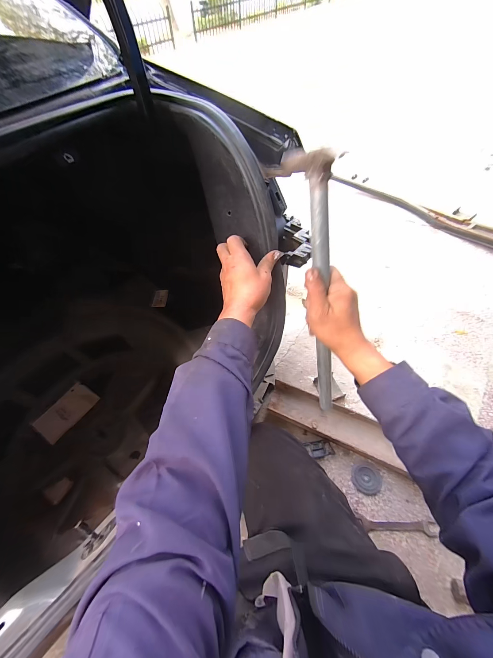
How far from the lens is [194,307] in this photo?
37.28 inches

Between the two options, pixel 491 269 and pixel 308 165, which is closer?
pixel 308 165

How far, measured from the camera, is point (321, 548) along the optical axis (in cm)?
42.5

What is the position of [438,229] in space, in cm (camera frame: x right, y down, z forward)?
(112.9, -58.6, 146.5)

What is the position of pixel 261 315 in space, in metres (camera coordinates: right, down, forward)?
(0.032, -0.030, 0.546)

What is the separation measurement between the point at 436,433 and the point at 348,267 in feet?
4.072

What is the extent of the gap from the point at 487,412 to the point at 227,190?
1.132m

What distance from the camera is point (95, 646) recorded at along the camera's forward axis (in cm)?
15.7

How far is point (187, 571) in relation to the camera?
7.21 inches

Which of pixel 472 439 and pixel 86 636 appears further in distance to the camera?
pixel 472 439

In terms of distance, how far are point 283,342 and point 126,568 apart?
3.187 feet

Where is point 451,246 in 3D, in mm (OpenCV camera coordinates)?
(1143, -460, 1390)

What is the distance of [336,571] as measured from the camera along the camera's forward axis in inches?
16.03

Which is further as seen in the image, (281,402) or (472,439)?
(281,402)

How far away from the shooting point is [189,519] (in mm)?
210

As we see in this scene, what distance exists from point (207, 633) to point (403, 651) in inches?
6.96

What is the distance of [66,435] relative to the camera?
2.932 ft

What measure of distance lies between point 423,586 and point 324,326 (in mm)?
832

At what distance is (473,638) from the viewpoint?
0.622 ft

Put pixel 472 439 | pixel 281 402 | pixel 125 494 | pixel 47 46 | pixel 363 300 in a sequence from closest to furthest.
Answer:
1. pixel 125 494
2. pixel 472 439
3. pixel 47 46
4. pixel 281 402
5. pixel 363 300

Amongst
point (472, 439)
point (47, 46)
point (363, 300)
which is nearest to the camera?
point (472, 439)

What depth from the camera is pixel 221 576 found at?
0.640 feet

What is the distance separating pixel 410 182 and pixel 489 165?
2.016 feet
